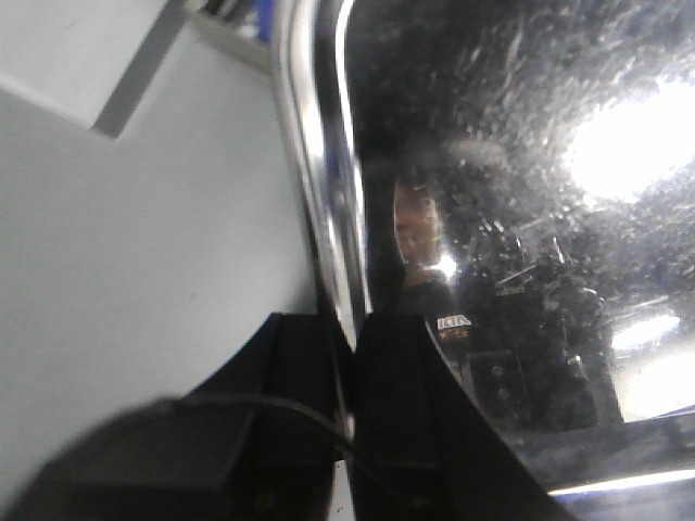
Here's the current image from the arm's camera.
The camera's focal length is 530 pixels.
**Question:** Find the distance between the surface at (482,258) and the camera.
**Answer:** Approximately 0.154 metres.

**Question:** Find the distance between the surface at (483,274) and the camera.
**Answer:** Approximately 0.156 metres.

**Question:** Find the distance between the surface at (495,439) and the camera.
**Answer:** Approximately 0.075 metres.

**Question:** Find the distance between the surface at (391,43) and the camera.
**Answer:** Approximately 0.131 metres.

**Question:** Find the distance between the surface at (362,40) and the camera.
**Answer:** Approximately 0.131 metres.

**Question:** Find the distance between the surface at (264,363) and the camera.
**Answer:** Approximately 0.094 metres.

